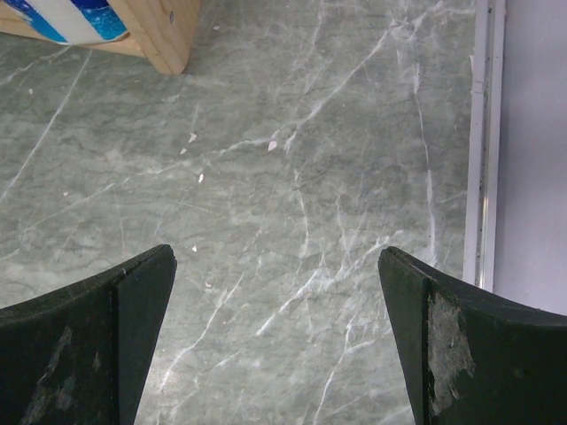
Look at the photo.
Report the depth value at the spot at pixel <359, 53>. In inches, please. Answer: 13.8 inches
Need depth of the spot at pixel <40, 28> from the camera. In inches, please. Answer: 9.9 inches
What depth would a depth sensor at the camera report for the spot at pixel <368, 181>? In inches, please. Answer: 13.3 inches
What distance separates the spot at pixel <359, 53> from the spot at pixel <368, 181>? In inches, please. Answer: 5.1 inches
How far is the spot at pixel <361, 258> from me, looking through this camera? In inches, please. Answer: 13.0 inches
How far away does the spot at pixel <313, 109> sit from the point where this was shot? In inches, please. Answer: 13.5 inches
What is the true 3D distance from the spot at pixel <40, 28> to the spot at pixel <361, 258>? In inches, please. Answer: 12.5 inches
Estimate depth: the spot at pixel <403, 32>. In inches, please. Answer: 13.9 inches
